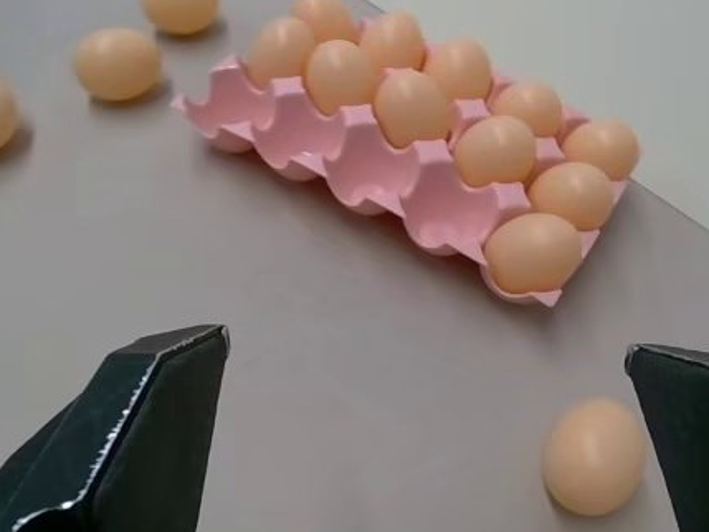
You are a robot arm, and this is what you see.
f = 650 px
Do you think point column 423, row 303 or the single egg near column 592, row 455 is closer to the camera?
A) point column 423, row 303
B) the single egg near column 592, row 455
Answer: B) the single egg near column 592, row 455
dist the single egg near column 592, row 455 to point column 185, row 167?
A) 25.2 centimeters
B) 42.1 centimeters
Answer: A) 25.2 centimeters
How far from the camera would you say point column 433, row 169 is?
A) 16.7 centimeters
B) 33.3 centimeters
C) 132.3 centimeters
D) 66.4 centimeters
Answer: B) 33.3 centimeters
